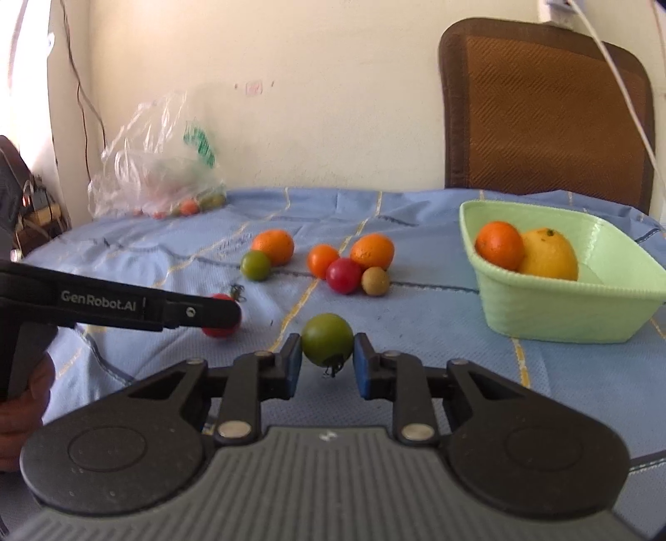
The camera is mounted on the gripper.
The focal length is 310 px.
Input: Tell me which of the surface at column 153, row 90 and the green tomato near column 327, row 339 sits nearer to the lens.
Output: green tomato near column 327, row 339
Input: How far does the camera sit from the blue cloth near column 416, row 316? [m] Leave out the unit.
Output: 0.208
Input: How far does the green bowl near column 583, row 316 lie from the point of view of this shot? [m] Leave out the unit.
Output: 0.137
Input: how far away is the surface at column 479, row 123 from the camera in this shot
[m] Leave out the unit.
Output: 0.360
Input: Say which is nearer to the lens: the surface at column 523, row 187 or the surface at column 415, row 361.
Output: surface at column 415, row 361
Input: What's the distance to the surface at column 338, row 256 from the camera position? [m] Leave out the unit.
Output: 0.260
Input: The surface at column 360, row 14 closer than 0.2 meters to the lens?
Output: no
